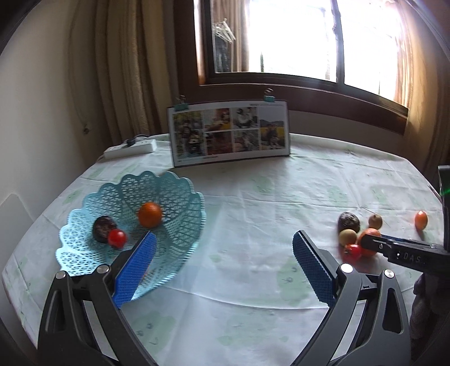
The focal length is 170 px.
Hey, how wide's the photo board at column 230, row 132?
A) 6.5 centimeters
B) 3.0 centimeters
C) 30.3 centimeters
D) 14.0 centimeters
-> D
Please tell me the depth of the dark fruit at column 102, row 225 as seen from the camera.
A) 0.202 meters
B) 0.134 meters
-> A
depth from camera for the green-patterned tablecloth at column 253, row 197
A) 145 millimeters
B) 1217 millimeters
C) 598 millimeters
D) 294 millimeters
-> D
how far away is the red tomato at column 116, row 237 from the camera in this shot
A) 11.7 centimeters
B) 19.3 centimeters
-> B
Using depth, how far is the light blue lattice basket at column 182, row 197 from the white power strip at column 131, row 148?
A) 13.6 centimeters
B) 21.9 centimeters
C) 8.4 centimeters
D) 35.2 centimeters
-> D
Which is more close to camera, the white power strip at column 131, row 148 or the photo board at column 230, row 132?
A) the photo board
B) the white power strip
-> A
